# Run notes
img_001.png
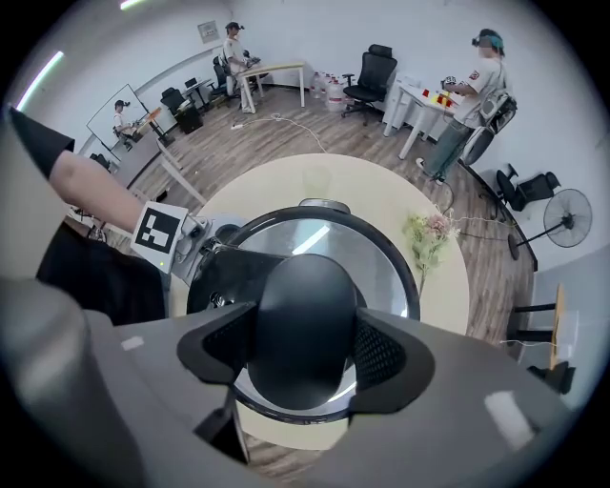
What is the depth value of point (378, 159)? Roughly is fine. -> Around 1.5 m
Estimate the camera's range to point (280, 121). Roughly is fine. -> Around 2.0 m
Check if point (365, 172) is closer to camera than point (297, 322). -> No
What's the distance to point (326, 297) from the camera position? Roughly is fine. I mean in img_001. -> Around 0.1 m
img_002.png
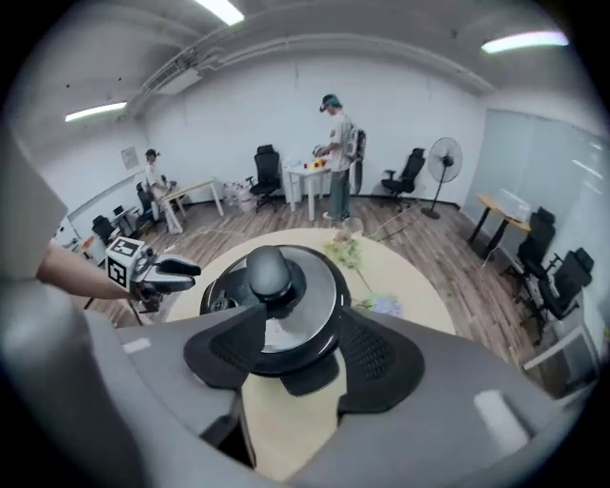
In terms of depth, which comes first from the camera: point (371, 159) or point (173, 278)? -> Point (173, 278)
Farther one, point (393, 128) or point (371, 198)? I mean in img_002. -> Point (371, 198)
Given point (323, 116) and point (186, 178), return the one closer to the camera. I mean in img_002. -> Point (323, 116)
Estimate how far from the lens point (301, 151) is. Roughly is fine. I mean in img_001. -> Around 1.6 m
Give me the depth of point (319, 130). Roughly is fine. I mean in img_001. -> Around 1.8 m
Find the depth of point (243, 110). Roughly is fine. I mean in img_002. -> Around 2.2 m
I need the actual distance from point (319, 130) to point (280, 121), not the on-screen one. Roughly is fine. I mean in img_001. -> Around 0.7 m
